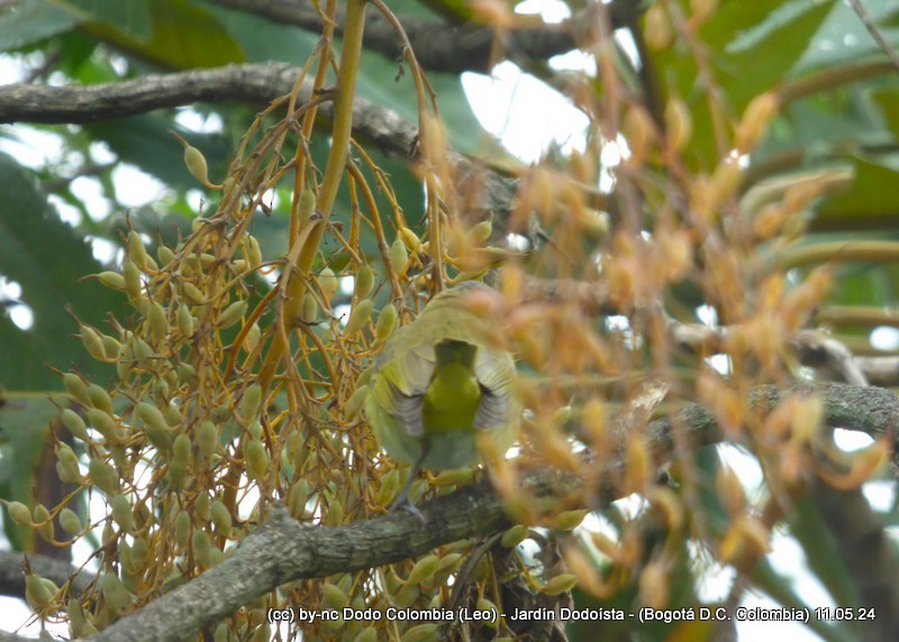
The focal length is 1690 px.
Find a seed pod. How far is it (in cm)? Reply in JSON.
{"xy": [678, 125], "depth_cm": 41.3}
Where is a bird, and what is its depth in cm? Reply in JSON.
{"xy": [445, 385], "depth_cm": 56.1}
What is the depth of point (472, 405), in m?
0.564
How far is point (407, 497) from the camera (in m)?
0.542
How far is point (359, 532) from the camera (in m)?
0.512
